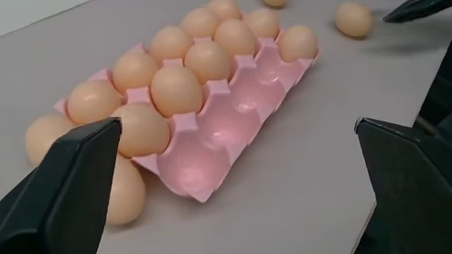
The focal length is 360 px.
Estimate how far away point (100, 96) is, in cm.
25.8
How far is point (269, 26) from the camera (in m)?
0.360
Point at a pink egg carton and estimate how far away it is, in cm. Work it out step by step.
Pixel: (209, 138)
Edges: (204, 91), (254, 137)
Apparent size = √((254 - 204)² + (137 - 91)²) = 68 px
Physical size ≈ 5.3 cm
Distance from the camera = focal length × physical size / apparent size = 360 × 5.3 / 68 = 28.1 cm
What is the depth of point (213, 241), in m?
0.227
